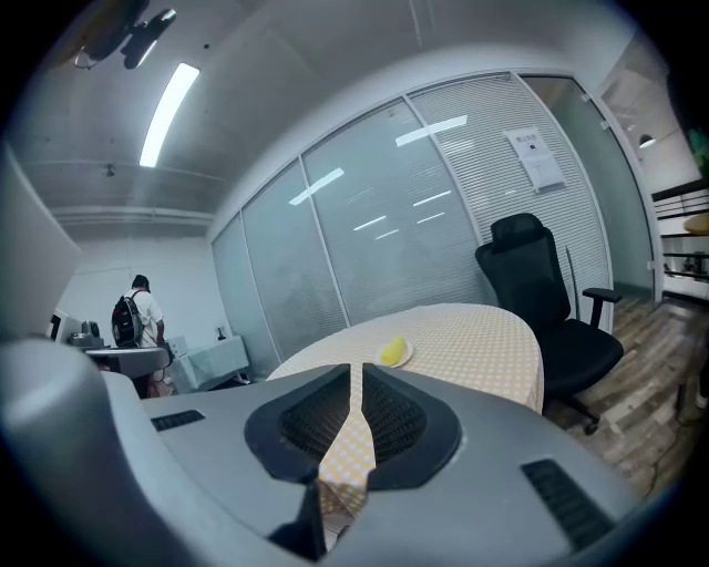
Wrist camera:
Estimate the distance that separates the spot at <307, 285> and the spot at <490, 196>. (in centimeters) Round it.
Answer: about 156 cm
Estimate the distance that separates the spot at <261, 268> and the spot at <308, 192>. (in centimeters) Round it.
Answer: about 97 cm
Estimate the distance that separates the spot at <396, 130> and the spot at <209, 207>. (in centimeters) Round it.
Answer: about 301 cm
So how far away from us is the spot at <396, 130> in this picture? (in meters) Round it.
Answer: about 1.00 m
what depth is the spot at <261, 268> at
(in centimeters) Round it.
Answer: about 173 cm
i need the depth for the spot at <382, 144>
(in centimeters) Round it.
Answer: about 106 cm
